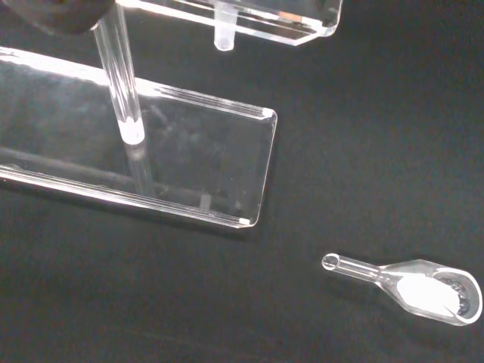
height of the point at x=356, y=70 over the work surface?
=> About 0.000 m
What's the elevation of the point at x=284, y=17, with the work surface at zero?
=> About 0.180 m
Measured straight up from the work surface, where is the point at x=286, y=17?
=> About 0.181 m
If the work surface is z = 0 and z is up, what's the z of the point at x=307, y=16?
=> About 0.182 m
